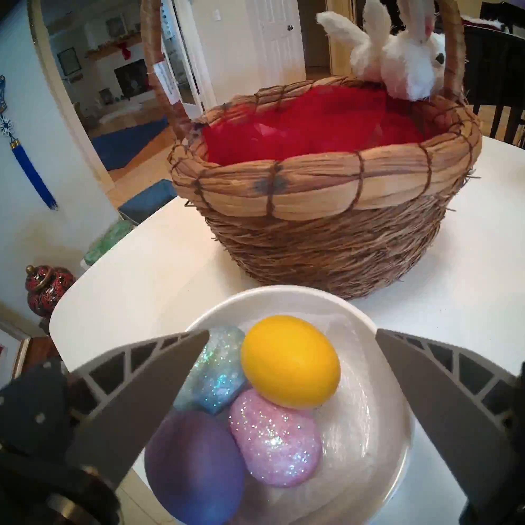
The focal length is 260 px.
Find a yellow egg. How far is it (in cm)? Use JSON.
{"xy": [290, 361], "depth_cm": 10.7}
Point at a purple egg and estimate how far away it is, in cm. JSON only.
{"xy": [194, 465], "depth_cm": 8.8}
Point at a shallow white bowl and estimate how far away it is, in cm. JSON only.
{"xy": [385, 421], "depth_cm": 12.7}
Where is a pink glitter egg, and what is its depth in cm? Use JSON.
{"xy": [275, 437], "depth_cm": 10.8}
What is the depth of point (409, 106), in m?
0.208
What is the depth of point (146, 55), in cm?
14.6
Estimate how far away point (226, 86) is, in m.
2.808
